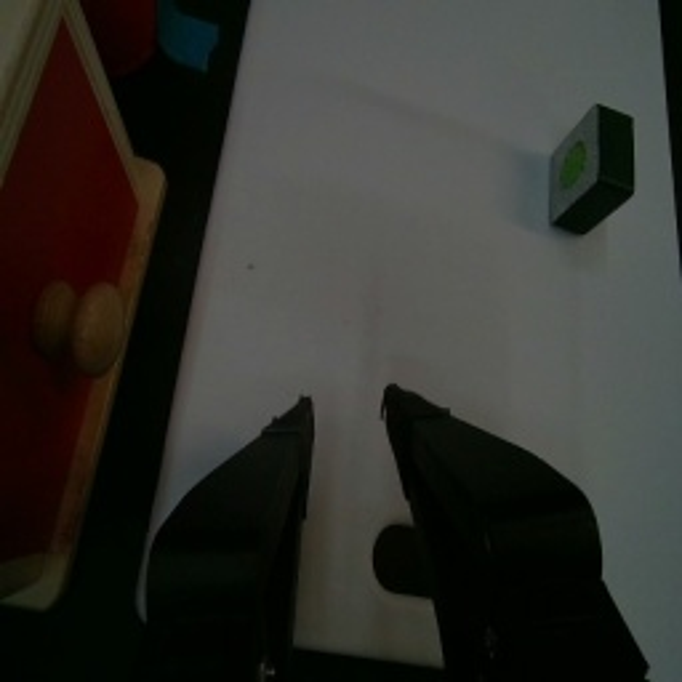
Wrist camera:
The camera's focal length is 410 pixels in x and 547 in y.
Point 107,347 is 52 mm above the table.
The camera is 185 mm above the table.
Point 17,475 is 39 mm above the table.
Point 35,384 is 44 mm above the table.
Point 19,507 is 33 mm above the table.
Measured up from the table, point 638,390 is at 0 mm.
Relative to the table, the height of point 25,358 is 54 mm.
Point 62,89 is 74 mm above the table.
